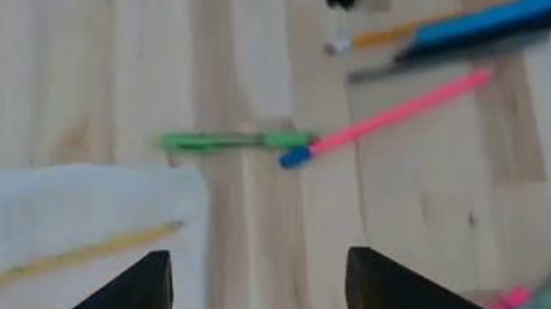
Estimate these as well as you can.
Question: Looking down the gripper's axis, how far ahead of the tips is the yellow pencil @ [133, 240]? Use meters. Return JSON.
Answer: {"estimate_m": 0.299}

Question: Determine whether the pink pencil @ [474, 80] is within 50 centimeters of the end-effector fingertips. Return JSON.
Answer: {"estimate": true}

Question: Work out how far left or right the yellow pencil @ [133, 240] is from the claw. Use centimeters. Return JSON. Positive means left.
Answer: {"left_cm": 7.9}

